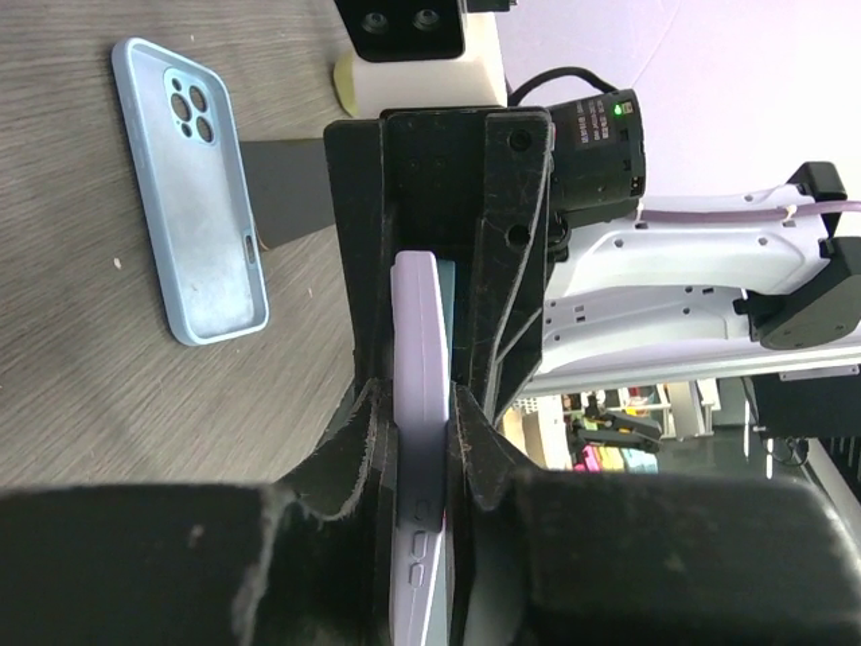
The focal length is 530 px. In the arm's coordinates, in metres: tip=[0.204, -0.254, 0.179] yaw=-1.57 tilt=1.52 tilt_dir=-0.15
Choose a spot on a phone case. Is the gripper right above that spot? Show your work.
Phone case: pixel (178, 113)
Where the gripper would land: (6, 453)
Offset right in the picture ≈ 0.014 m
Offset up in the picture ≈ 0.210 m
Picture right, in the arm's axes = (cos(yaw), sin(yaw)) = (cos(-1.57), sin(-1.57)) = (0.001, -1.000)
Picture up, in the arm's axes = (-sin(yaw), cos(yaw)) = (1.000, 0.001)
Move = offset right × picture right + offset up × picture up = 0.014 × (0.001, -1.000) + 0.210 × (1.000, 0.001) = (0.210, -0.014) m
New position = tip + move = (0.204, -0.254) + (0.210, -0.014) = (0.414, -0.268) m
Length of the move = √(0.210² + (-0.014)²) = 0.210 m
Lined up (within 0.02 m)? 0.210 ≥ 0.02, so no
